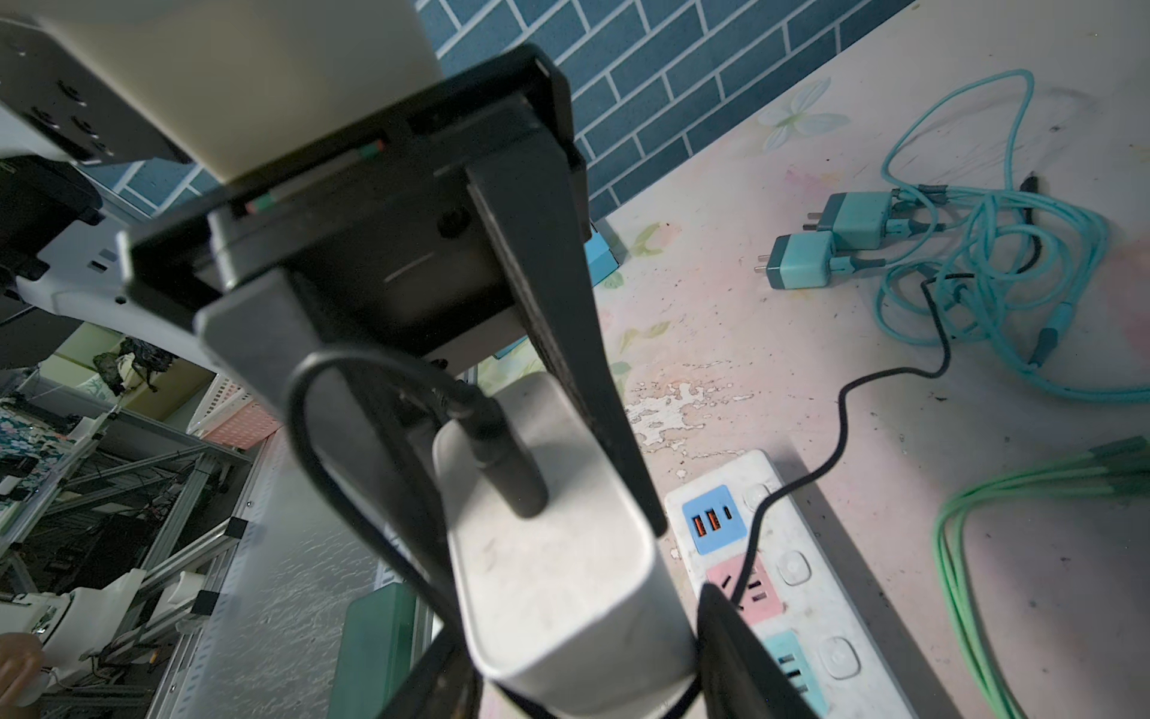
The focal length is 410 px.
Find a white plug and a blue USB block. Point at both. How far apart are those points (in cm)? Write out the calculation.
White plug: at (577, 627), depth ~ 5.7 cm
Blue USB block: at (716, 525), depth ~ 26.6 cm
Offset across the image ~ 10.5 cm
Depth offset = 26.6 - 5.7 = 20.9 cm
Distance = sqrt(offset across the image**2 + depth offset**2) = sqrt(10.5**2 + 20.9**2) = 23.4 cm
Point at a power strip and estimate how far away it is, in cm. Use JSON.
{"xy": [800, 615], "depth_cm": 21.9}
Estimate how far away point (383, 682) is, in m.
0.34
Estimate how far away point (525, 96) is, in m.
0.10
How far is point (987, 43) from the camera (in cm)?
38.7
